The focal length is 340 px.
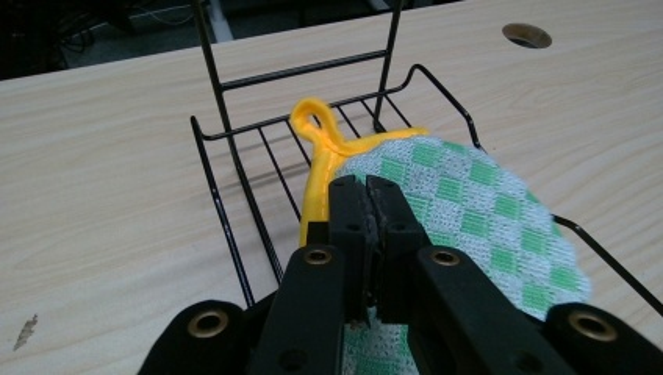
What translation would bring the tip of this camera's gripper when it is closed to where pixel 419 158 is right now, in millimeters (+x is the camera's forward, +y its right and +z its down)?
(30, 28, -20)

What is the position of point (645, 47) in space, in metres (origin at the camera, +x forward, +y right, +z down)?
(0.341, 0.316, -0.142)

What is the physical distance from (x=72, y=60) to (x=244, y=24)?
0.694m

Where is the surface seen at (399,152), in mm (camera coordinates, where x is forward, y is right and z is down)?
(142, 28, -15)

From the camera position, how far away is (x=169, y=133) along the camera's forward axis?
0.245 meters

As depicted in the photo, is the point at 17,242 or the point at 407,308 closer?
the point at 407,308

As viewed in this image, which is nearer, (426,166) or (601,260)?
(426,166)

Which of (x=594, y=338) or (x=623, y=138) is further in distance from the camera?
(x=623, y=138)

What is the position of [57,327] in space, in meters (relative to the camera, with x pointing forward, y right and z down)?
(0.165, -0.135, 0.069)

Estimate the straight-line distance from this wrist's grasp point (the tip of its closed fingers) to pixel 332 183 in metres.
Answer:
0.013

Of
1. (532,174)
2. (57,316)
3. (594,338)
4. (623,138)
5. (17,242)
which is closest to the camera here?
(594,338)

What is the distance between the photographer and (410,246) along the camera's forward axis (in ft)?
0.265

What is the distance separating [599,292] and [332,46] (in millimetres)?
277

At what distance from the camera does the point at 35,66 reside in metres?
1.172

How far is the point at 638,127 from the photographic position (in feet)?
0.885

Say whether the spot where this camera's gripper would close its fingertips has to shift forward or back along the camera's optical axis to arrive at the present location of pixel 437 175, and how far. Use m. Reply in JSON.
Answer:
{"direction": "forward", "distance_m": 0.030}

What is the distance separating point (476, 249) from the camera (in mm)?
138

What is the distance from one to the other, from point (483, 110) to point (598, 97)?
109 mm

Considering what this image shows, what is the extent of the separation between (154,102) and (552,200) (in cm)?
29.8

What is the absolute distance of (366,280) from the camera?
0.281 ft

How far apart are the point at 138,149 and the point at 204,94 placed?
0.069 meters

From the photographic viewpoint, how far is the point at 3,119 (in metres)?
0.246

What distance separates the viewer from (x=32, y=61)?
1183mm

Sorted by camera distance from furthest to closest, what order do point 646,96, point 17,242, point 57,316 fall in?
point 646,96, point 17,242, point 57,316

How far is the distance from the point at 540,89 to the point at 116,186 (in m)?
0.339

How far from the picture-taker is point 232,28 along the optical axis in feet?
4.811

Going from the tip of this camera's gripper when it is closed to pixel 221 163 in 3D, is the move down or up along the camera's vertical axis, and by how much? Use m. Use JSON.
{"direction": "up", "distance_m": 0.024}
